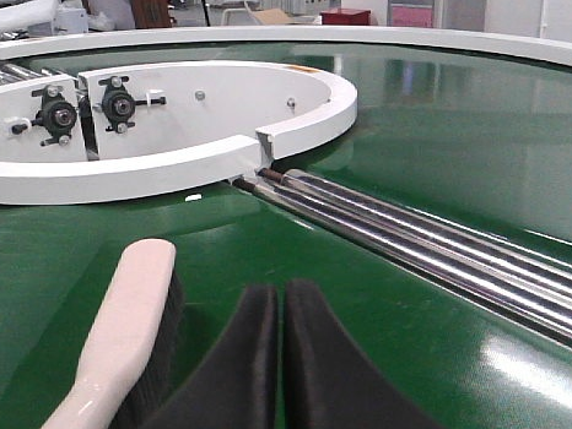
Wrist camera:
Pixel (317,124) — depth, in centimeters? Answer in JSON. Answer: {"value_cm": 75.6}
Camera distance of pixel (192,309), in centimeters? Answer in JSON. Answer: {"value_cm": 45.2}
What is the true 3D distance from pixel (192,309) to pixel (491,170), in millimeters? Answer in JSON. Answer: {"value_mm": 405}
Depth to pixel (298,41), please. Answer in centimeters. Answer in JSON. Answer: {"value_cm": 168.0}
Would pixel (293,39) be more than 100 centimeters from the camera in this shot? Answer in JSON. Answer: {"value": true}
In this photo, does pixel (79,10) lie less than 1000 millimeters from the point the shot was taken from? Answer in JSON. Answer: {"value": false}
